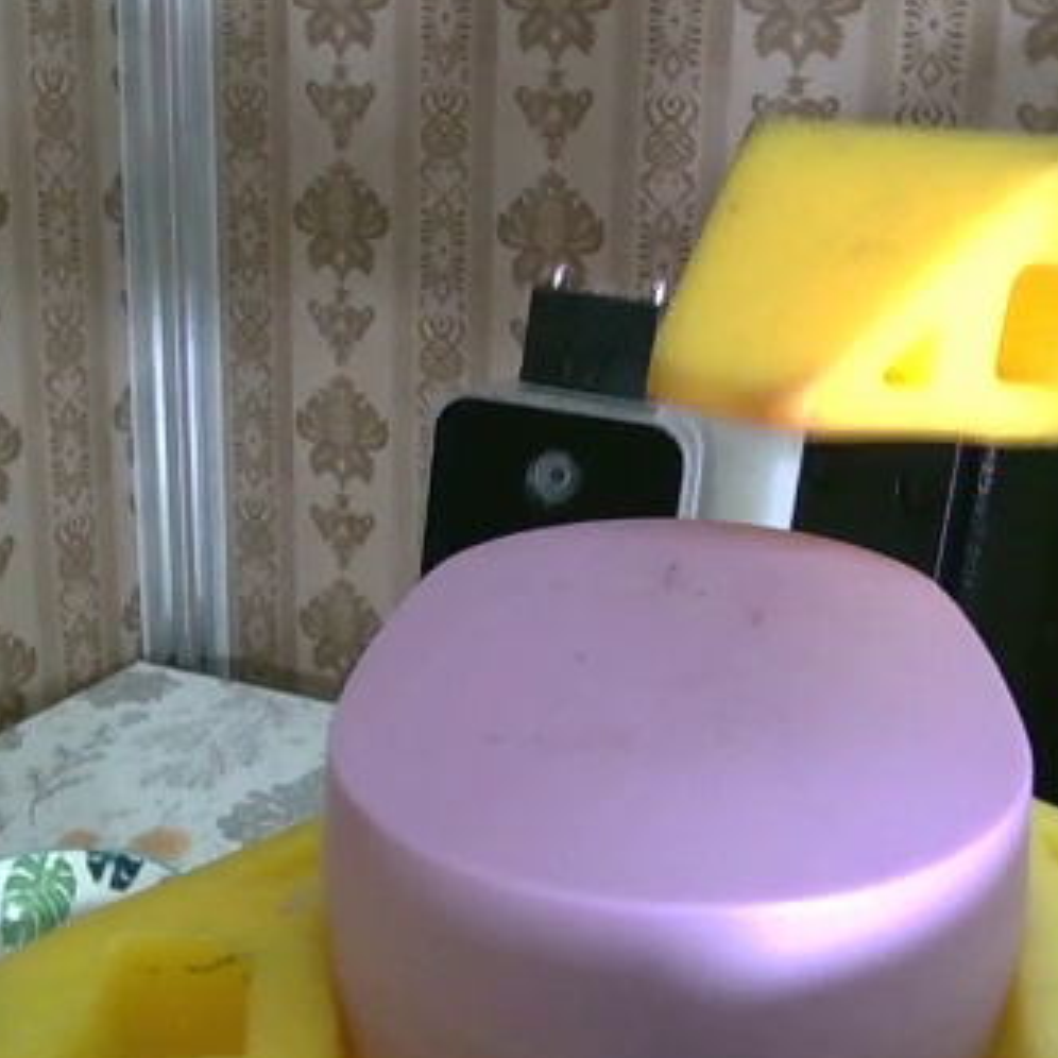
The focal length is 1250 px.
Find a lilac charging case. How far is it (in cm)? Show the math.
Location: (683, 791)
Endpoints: (326, 850), (1024, 850)
Apparent span = 1024 - 326 = 698 px
Actual span ~ 3.4 cm
Distance = focal length * actual span / apparent span = 1250 * 3.4 / 698 = 6.1 cm
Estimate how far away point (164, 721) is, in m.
0.733
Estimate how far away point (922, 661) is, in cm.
7.2
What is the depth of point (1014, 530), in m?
0.162
